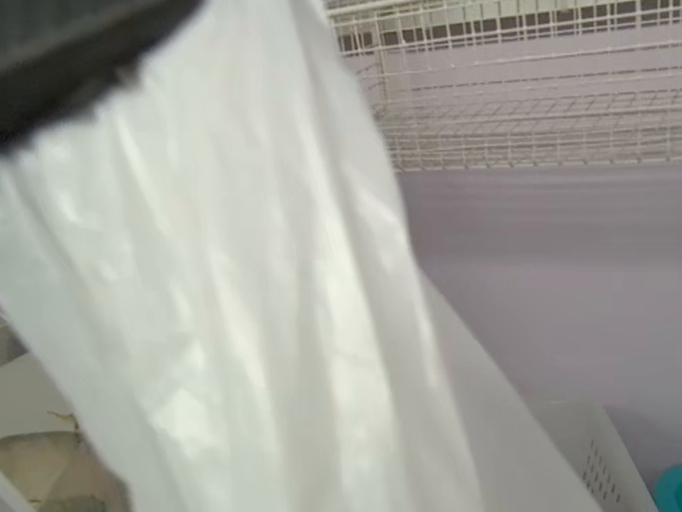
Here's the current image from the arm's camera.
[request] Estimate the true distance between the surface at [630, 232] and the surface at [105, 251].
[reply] roughly 49 cm
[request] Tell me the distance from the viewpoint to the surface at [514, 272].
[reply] roughly 56 cm
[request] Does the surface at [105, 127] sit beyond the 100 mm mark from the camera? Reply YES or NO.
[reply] NO
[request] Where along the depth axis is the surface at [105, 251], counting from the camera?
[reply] roughly 7 cm
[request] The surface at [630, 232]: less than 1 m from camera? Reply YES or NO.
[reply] YES
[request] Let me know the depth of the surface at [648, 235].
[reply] roughly 49 cm
